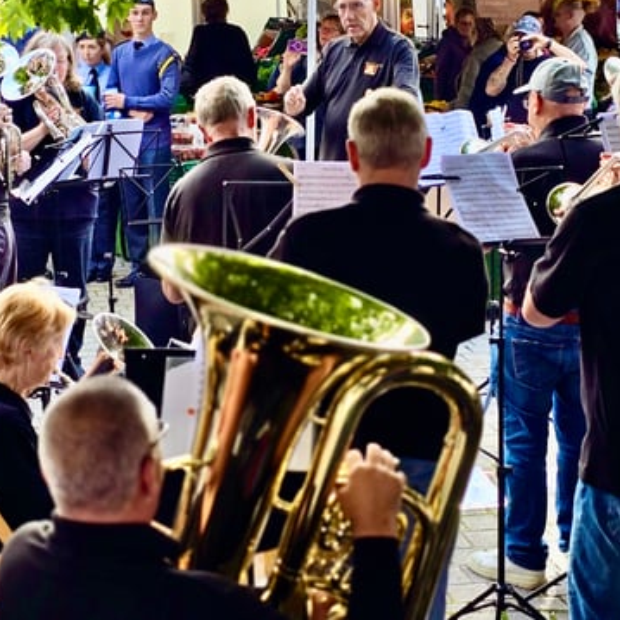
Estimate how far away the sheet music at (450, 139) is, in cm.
672.3
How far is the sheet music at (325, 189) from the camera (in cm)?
486.7
